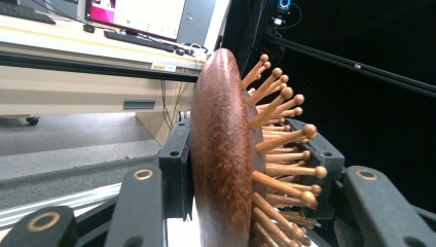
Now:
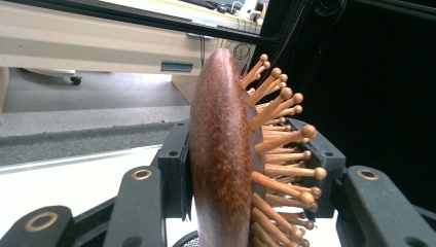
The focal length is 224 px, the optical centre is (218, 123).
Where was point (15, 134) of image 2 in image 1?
out of view
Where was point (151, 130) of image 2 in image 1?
[115, 167]
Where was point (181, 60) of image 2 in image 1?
[143, 98]
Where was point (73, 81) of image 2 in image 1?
[29, 122]
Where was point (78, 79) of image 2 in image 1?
[35, 120]
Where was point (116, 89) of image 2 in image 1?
[77, 127]
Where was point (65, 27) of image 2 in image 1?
[22, 74]
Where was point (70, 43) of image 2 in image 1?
[28, 89]
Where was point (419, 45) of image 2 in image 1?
[340, 85]
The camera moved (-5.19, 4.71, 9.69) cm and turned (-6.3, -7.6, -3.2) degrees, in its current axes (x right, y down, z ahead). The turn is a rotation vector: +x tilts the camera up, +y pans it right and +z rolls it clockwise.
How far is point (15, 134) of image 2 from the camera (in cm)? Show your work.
Match in image 1: out of view, so can't triangulate
Estimated depth ≈ 109.8 cm
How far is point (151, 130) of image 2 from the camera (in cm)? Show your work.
Match in image 1: (115, 167)
Lens distortion: small
With the camera's turn undone = (115, 167) rotated by (6.3, 7.6, 3.2) degrees = (149, 136)
Disparity in y = 136 − 130 = 6 px, too small to triangulate
Estimated depth ≈ 143.4 cm
